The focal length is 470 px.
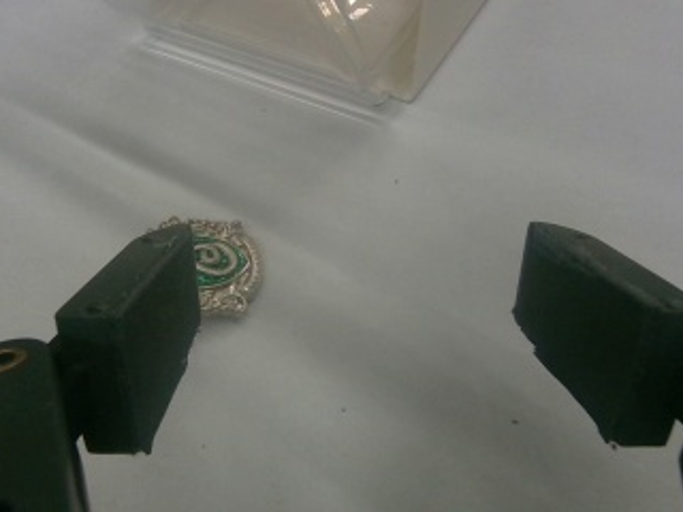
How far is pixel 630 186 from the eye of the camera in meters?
0.148

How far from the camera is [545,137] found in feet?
0.525

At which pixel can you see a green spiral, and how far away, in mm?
(223, 265), 134 mm

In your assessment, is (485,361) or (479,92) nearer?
(485,361)

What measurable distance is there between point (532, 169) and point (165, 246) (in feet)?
0.394

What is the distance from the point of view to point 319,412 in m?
0.119

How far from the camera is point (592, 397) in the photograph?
0.079m

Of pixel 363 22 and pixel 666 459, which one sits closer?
pixel 666 459

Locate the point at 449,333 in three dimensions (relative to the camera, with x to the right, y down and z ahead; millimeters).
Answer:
(29, 21, 128)

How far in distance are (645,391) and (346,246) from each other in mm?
88

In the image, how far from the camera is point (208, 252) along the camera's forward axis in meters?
0.135

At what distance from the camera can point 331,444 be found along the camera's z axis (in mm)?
115

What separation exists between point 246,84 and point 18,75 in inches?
4.26

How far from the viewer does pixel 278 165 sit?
162mm

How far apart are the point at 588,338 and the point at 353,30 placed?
0.535 ft

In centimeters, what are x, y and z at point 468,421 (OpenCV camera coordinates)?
(3.2, 4.1, 11.6)

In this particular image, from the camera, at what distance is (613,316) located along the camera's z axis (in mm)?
74

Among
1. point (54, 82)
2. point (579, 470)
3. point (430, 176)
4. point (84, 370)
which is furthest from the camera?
point (54, 82)
